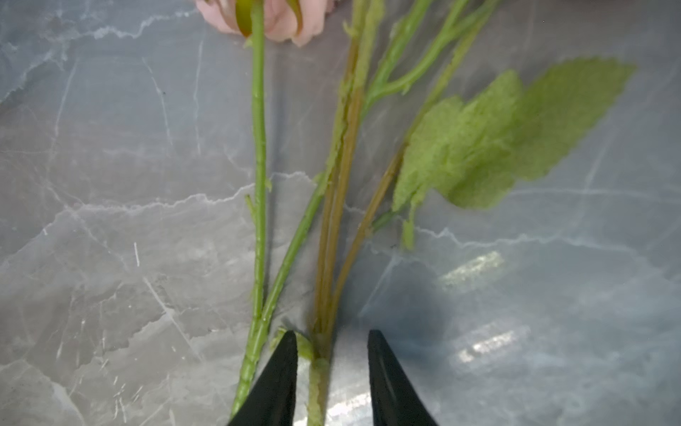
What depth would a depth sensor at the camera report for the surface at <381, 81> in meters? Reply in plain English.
The camera's distance to the surface at <381, 81> comes out to 0.089 m.

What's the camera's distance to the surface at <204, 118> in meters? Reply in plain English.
From where the picture was taken, the surface at <204, 118> is about 0.113 m away.

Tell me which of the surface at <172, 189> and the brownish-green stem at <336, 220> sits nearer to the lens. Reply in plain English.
Comparing the surface at <172, 189> and the brownish-green stem at <336, 220>, the smaller distance from the camera belongs to the brownish-green stem at <336, 220>.

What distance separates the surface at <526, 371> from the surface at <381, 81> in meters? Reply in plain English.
The real-world distance between the surface at <526, 371> and the surface at <381, 81> is approximately 0.112 m.

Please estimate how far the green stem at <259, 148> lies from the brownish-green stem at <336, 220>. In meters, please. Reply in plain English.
The segment joining the green stem at <259, 148> and the brownish-green stem at <336, 220> has a length of 0.045 m.

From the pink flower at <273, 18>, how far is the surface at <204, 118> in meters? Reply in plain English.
A string stretched from the pink flower at <273, 18> to the surface at <204, 118> would measure 0.051 m.

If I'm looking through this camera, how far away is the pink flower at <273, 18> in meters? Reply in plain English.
The depth at the pink flower at <273, 18> is 0.098 m.

